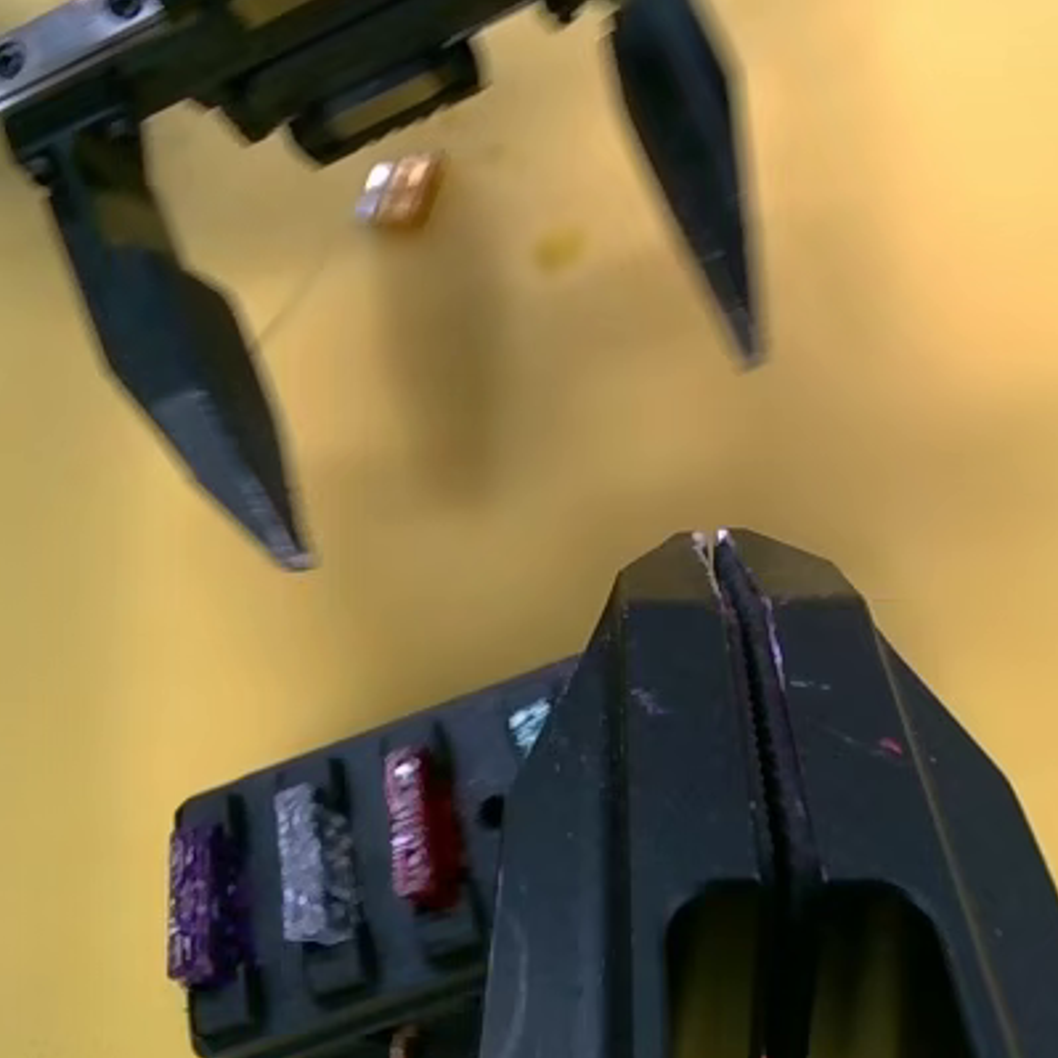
The longest measurement of the blue fuse seen at <316, 847> is around 0.020 meters.
The blue fuse seen at <316, 847> lies at roughly 0.130 meters from the camera.
